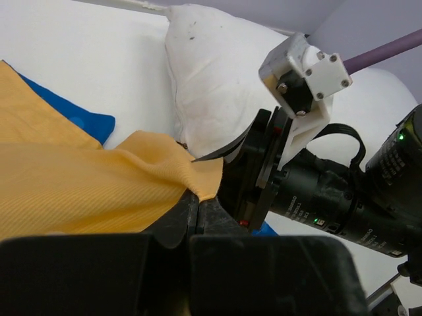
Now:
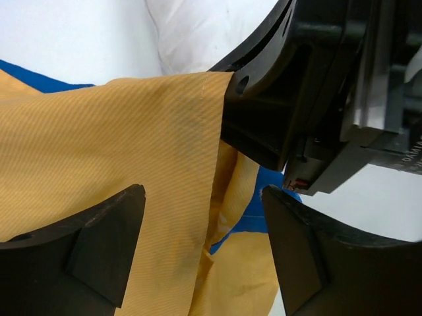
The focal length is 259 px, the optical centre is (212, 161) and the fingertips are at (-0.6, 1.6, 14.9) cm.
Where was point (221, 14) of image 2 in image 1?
[233, 84]
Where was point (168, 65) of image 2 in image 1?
[182, 112]
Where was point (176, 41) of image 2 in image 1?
[193, 96]
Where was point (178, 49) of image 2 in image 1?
[194, 103]
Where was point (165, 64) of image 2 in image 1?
[180, 111]
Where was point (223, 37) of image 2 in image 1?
[233, 101]
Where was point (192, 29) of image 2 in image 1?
[209, 91]
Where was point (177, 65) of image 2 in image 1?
[192, 114]
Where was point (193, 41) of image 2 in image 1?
[209, 99]
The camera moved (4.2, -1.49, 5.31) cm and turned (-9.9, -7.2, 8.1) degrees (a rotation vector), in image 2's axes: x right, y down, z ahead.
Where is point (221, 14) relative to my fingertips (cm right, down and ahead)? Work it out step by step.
Same point in image 1: (233, 84)
Lens distortion: small
With the camera's turn undone = (233, 84) rotated by (9.9, 7.2, -8.1) degrees = (253, 26)
Shift in x = 253 - 221 = 32 px
Pixels from centre = 253 - 212 = 41 px
Depth = (focal length * move right - pixels from centre * move ahead) / shift = (259 * 4.2 - 41 * 5.31) / 32 = (1087.8 - 217.71) / 32 = 870.09 / 32 = 27.2 cm
Right of the camera ~ 1.0 cm
Down from the camera ~ -15.7 cm
Offset = (right, down, depth) - fingertips = (1.0, -15.7, 27.2) - (-0.6, 1.6, 14.9) = (1.6, -17.3, 12.3) cm
Between the fingers? no
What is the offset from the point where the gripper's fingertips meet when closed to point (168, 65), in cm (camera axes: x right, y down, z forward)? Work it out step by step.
Same point in image 1: (182, 112)
Lens distortion: small
With the camera's turn undone = (182, 112) rotated by (9.9, 7.2, -8.1) degrees = (204, 67)
Shift in x = 204 - 168 = 36 px
Pixels from centre = 204 - 212 = -8 px
Depth = (focal length * move right - pixels from centre * move ahead) / shift = (259 * 4.2 - (-8) * 5.31) / 36 = (1087.8 - (-42.48)) / 36 = 1130.28 / 36 = 31.4 cm
Right of the camera ~ -5.4 cm
Down from the camera ~ -11.8 cm
Offset = (right, down, depth) - fingertips = (-5.4, -11.8, 31.4) - (-0.6, 1.6, 14.9) = (-4.8, -13.4, 16.5) cm
Between the fingers? no
